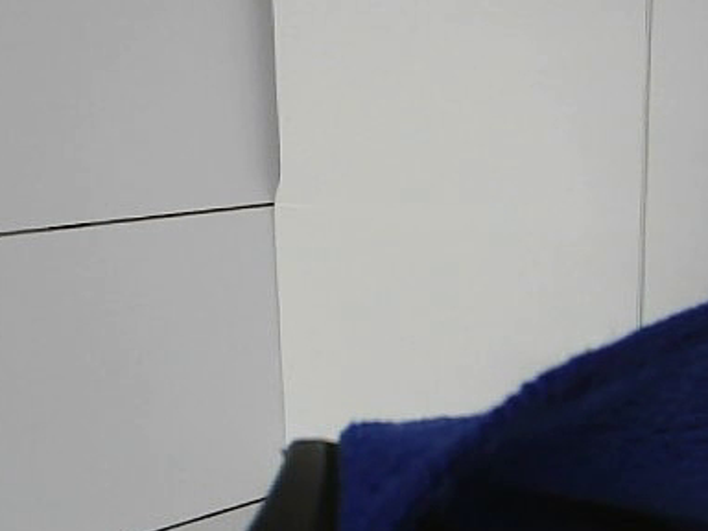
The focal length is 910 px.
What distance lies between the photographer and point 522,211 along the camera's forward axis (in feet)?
2.623

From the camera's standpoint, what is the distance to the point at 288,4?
43.39 inches

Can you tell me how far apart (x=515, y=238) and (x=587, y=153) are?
0.375ft

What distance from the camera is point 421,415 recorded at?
0.980m

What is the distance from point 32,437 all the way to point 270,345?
0.321m

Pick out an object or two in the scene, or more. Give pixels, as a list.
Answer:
- towel (672, 472)

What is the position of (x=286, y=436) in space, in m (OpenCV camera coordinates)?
(-0.094, 0.237, 1.262)

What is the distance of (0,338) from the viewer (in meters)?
1.038

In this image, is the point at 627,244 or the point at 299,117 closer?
the point at 627,244

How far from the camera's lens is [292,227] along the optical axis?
3.847ft

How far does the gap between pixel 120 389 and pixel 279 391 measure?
221mm

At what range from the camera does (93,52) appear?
3.453 feet

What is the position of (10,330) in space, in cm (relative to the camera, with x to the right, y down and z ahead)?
(-39.5, 7.5, 104.2)

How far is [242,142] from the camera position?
1.160 meters

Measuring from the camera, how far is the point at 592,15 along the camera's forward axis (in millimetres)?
704

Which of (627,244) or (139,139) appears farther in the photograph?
(139,139)

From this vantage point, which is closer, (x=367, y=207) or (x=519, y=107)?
(x=519, y=107)

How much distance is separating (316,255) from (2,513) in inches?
18.89
